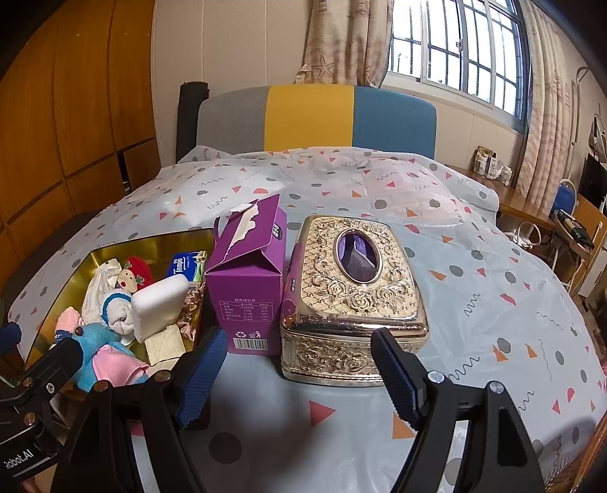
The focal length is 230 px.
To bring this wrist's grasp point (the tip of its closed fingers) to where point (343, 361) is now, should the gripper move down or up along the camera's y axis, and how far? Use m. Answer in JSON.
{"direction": "down", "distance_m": 0.044}

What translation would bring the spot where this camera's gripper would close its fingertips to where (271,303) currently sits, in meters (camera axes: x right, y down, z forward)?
(-0.023, -0.005, 0.059)

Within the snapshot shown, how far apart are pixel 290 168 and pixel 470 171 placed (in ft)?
3.608

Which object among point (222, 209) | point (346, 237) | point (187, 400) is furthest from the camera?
point (222, 209)

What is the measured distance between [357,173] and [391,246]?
52.8 cm

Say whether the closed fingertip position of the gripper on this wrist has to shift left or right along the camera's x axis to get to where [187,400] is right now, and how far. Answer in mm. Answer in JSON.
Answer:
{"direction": "left", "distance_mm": 39}

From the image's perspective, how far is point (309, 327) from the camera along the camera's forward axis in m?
0.164

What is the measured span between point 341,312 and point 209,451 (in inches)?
6.92

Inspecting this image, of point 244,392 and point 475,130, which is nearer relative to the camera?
point 244,392

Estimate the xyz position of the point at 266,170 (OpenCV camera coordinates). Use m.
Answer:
(-0.100, -0.297, 0.689)

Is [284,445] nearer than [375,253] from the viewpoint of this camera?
Yes

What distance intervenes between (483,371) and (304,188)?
1.999 feet

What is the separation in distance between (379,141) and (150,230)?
897 mm

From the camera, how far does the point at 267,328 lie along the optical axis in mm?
209

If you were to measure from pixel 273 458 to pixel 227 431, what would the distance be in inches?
1.96

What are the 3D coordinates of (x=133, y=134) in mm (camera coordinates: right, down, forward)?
(-1014, -805, 998)

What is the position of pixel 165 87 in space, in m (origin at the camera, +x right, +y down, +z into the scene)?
(-0.854, -1.143, 0.993)

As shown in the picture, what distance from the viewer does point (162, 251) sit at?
35.0cm

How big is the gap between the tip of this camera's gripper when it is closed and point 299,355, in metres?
0.067

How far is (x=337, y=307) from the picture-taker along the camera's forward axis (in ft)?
0.551

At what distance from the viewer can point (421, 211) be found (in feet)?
1.621

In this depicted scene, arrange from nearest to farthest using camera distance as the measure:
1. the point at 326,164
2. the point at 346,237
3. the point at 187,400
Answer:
the point at 187,400 → the point at 346,237 → the point at 326,164

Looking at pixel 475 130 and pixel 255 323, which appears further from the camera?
pixel 475 130

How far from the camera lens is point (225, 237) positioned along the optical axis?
19.5 centimetres

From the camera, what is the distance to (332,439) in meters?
0.167

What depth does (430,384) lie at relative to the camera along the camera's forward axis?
63 mm

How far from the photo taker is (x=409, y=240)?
1.407ft
